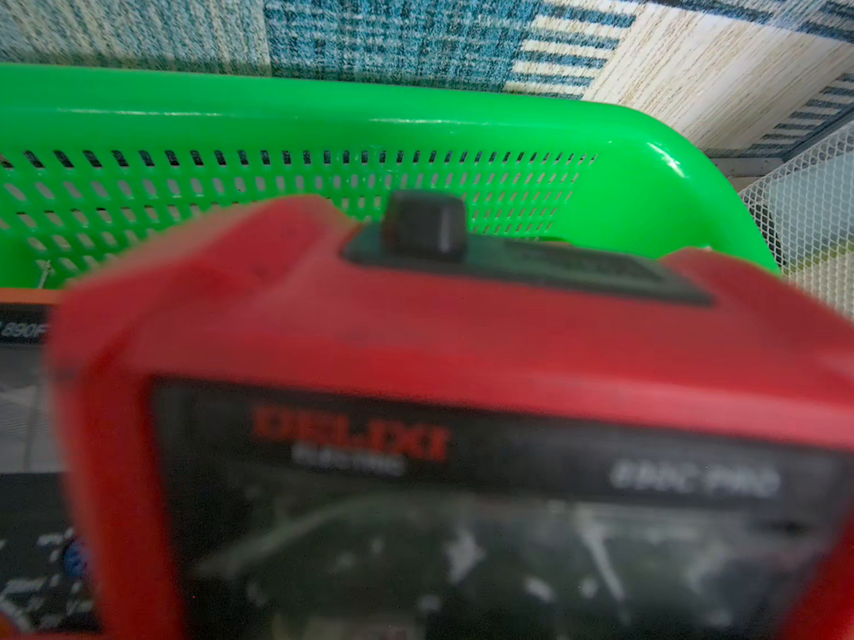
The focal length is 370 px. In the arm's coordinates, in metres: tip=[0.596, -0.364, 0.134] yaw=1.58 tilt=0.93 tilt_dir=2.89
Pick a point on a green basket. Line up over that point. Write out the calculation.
Green basket: pixel (83, 157)
Going straight down, the gripper lands at: (442, 506)
Gap right in the image ~ -0.118 m
Gap up in the image ~ 0.094 m
Image right, in the arm's axes = (cos(yaw), sin(yaw)) = (cos(1.58), sin(1.58)) = (-0.009, 1.000)
Image up, in the arm's axes = (-sin(yaw), cos(yaw)) = (-1.000, -0.009)
Move = gap right * image right + gap up * image up = -0.118 * (-0.009, 1.000) + 0.094 * (-1.000, -0.009) = (-0.093, -0.119) m
Goal = tip + move = (0.596, -0.364) + (-0.093, -0.119) = (0.503, -0.483) m
Distance to move = sqrt((-0.093)**2 + (-0.119)**2) = 0.151 m
Already lined up (within 0.02 m)? 0.151 >= 0.02, so no
